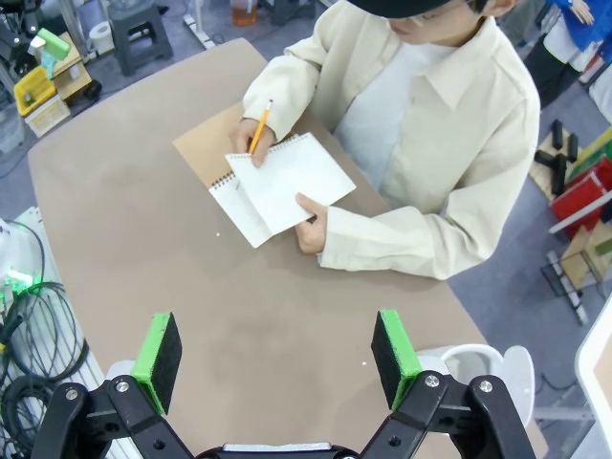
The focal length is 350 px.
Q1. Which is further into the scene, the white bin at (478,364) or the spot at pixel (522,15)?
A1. the spot at pixel (522,15)

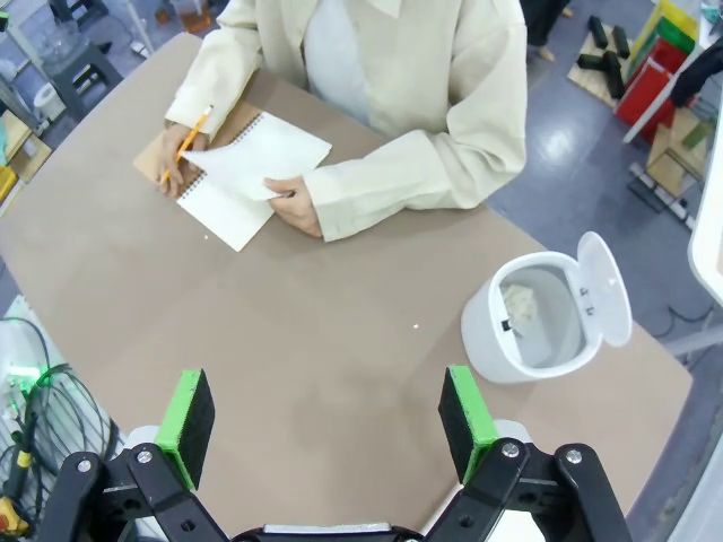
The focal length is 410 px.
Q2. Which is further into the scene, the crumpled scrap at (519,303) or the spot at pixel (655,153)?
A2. the spot at pixel (655,153)

